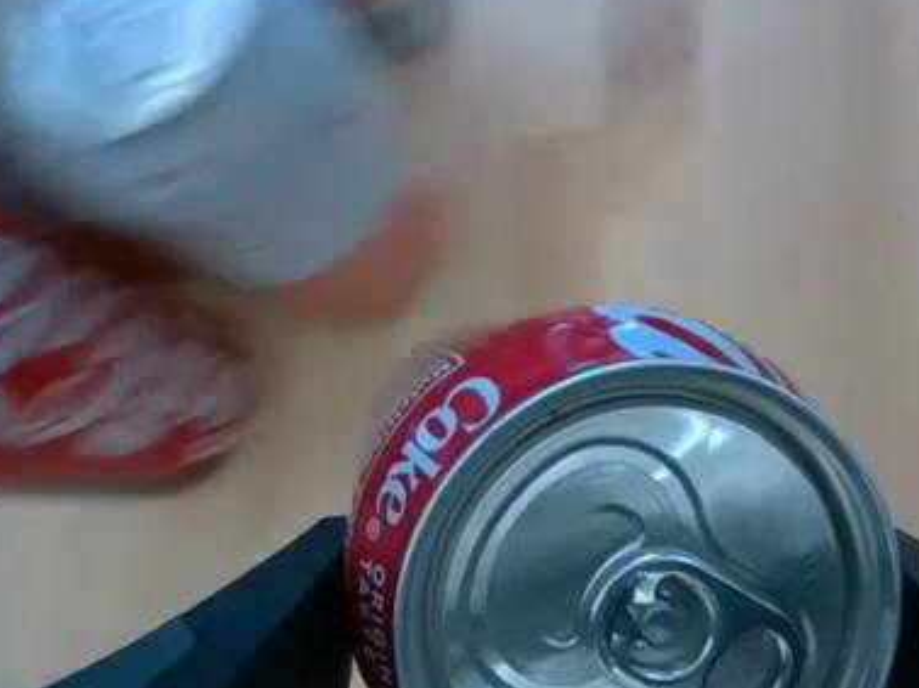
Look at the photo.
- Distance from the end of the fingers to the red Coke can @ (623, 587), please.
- 2.8 cm.
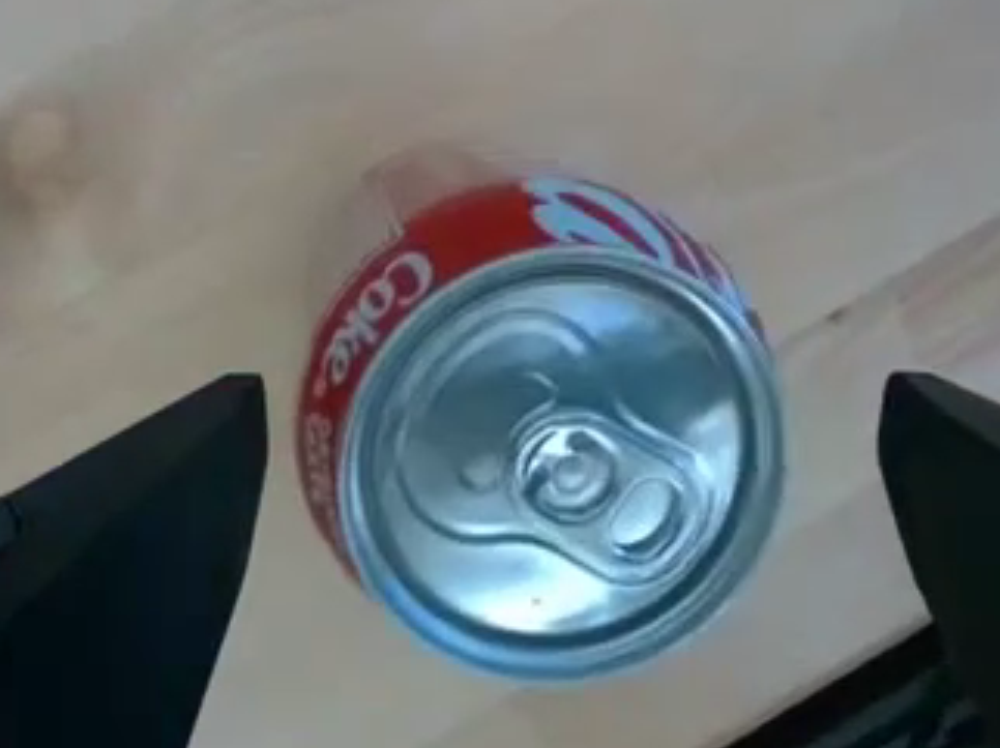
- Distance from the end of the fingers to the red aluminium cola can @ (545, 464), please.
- 2.8 cm.
